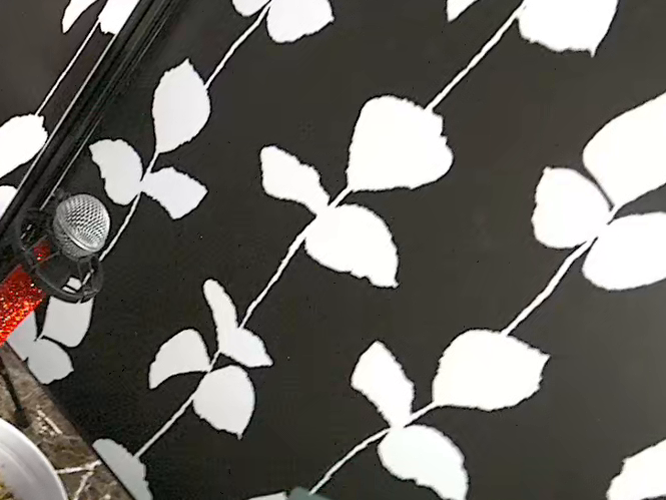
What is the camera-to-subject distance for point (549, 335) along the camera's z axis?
0.78m

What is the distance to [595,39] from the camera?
2.544ft

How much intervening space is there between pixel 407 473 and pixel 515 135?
1.130 ft

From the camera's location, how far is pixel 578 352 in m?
0.77

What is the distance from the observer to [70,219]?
1.811ft

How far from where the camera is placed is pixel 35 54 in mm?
717

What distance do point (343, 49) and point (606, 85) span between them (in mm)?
245

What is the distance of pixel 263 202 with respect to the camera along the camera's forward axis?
2.707ft

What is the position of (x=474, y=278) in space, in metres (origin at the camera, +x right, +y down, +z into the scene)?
(0.128, 0.029, 0.787)

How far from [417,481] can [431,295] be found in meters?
0.19

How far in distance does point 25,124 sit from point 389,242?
446 millimetres

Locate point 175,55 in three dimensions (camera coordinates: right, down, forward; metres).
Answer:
(-0.197, -0.229, 0.845)

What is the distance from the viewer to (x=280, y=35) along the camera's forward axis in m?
0.82

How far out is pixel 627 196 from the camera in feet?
2.52

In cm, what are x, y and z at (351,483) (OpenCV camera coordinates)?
(1.3, 24.7, 80.2)

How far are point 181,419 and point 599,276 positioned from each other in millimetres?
459

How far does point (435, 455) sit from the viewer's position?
0.79 metres

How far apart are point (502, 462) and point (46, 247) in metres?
0.51
